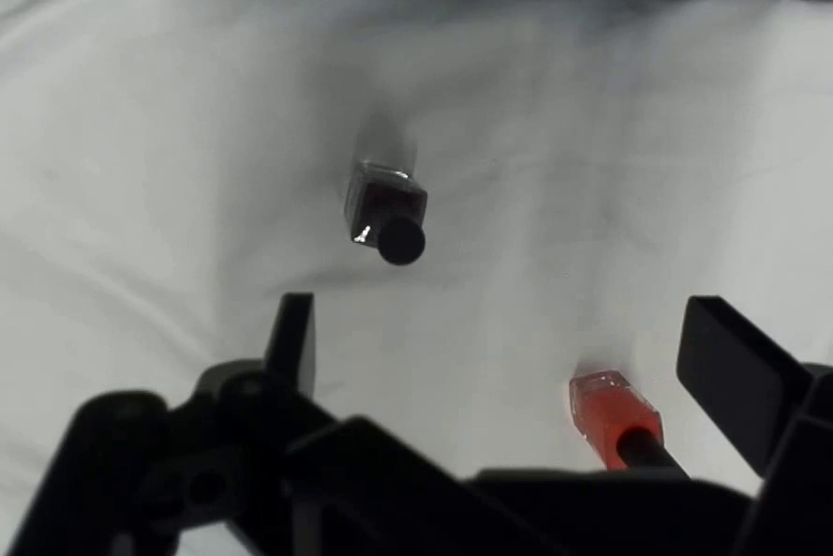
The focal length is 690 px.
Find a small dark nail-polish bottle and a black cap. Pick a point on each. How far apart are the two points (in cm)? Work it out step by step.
Small dark nail-polish bottle: pixel (386, 196), depth ≈ 26.7 cm
Black cap: pixel (402, 238), depth ≈ 24.1 cm
Gap across the image ≈ 1.7 cm
Depth gap = 26.7 - 24.1 = 2.6 cm
Distance = √(gap across the image² + depth gap²) = √(1.7² + 2.6²) = 3.1 cm
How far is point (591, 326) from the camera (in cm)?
34.0
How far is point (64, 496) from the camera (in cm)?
8.9
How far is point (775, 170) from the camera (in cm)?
32.9
